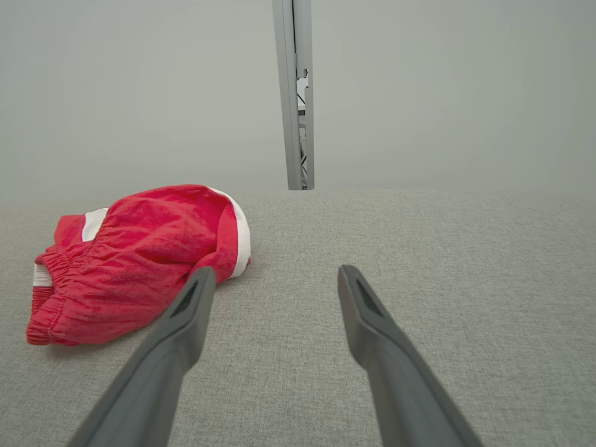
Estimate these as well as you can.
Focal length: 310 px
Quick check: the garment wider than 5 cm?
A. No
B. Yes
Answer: B. Yes
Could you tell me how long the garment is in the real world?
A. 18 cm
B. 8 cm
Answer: A. 18 cm
